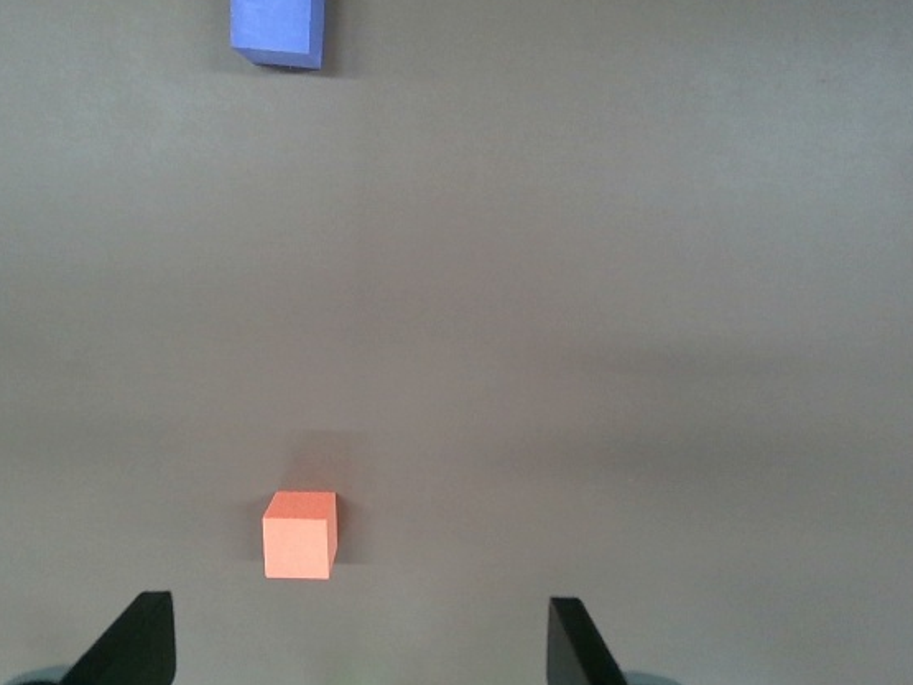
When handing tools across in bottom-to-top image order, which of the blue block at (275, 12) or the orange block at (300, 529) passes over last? the blue block
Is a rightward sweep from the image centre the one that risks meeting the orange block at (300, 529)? no
